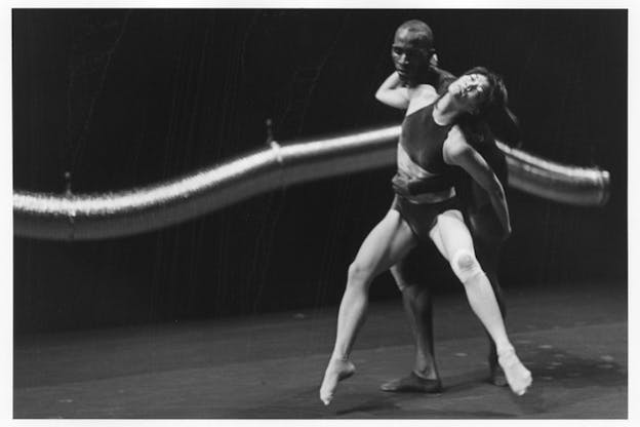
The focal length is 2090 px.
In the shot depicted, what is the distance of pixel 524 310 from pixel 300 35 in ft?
6.62

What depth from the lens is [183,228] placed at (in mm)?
11476

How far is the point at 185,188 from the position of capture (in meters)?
11.4

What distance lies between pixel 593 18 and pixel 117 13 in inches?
104

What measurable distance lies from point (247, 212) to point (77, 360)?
1.23 meters

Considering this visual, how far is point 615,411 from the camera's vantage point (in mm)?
10829

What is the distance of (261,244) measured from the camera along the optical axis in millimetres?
11432

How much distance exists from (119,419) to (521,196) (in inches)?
104

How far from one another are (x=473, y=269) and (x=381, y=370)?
105 cm

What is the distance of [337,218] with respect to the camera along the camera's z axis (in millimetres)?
11426

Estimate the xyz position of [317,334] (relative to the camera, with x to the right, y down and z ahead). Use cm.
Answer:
(-1, 65, 1133)

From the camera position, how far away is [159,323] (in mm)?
11420

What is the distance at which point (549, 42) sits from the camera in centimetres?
1164

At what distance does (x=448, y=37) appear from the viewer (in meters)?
11.2

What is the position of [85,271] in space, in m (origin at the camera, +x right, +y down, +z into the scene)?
(-1.28, 0.32, 11.38)

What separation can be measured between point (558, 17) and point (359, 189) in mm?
1474

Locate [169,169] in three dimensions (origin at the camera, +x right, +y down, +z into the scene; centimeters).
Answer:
(-82, -24, 1136)

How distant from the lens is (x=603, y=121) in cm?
1164
